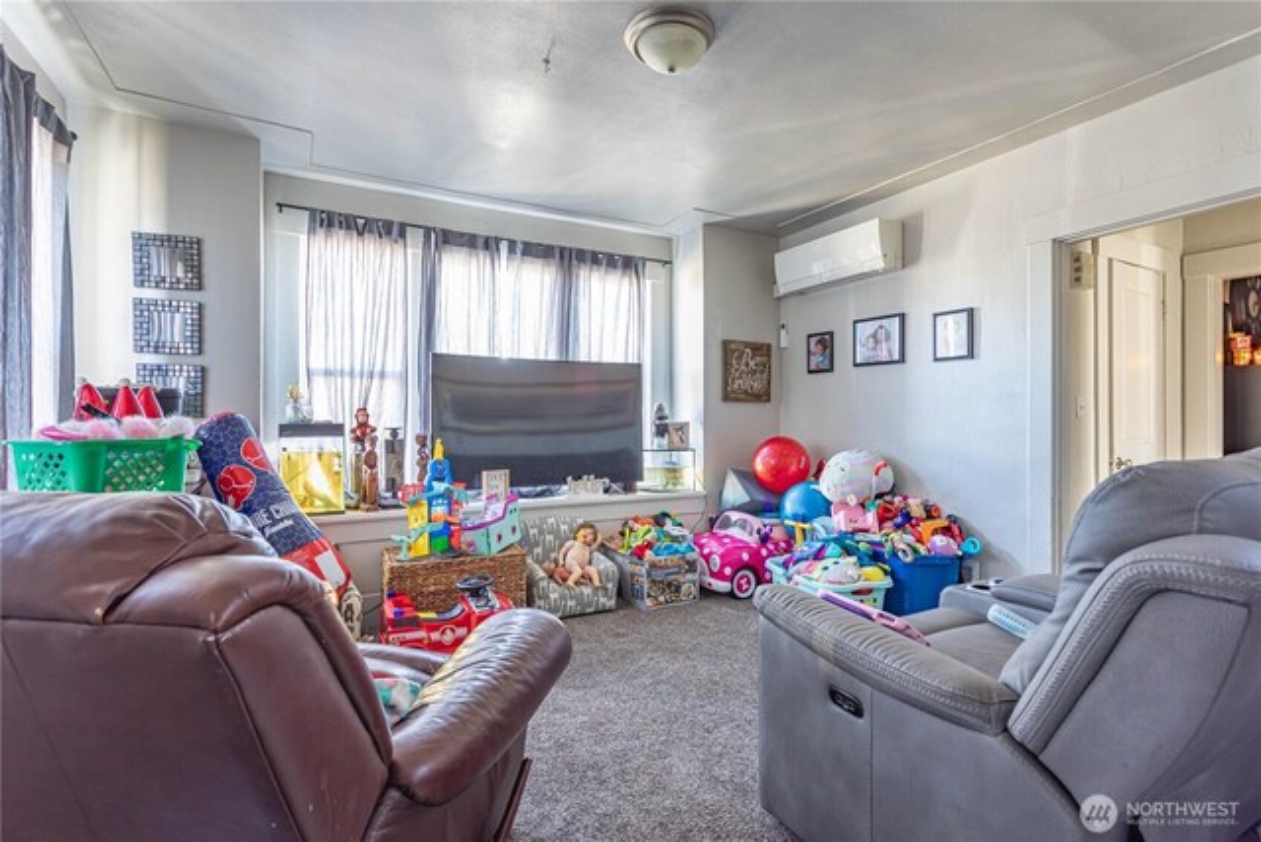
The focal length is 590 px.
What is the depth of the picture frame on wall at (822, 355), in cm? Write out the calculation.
Opposite edges: (820, 331), (820, 373)
Actual span: about 30.4 cm
Span in pixels = 373 - 331 = 42 px
Distance from the camera = focal length * actual span / span in pixels = 590 * 30.4 / 42 = 427.0 cm
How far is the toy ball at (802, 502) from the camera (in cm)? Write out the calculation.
Opposite edges: (779, 504), (831, 504)
Actual span: about 32.7 cm
Span in pixels = 831 - 779 = 52 px
Distance from the camera = focal length * actual span / span in pixels = 590 * 32.7 / 52 = 371.0 cm
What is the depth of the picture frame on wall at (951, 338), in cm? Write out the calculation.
Opposite edges: (953, 309), (953, 361)
Actual span: about 29.4 cm
Span in pixels = 361 - 309 = 52 px
Distance from the camera = focal length * actual span / span in pixels = 590 * 29.4 / 52 = 333.6 cm
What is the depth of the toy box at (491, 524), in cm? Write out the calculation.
Opposite edges: (463, 547), (520, 513)
Actual span: about 34.7 cm
Span in pixels = sqrt((520 - 463)^2 + (547 - 513)^2) = 66 px
Distance from the camera = focal length * actual span / span in pixels = 590 * 34.7 / 66 = 310.2 cm
